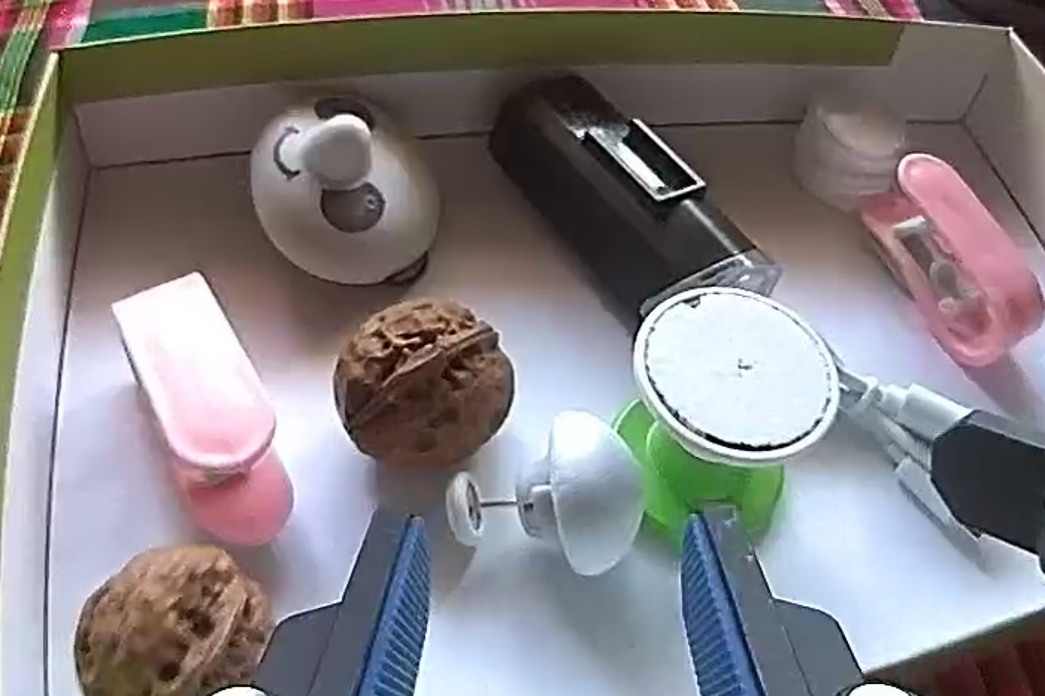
Copying the photo's arrangement of the walnut and the green reel onto a shelf, which side would the walnut occupy, right or left? Left.
A bar sliding in from the left side of the image would reach which one last, the walnut or the green reel? The green reel.
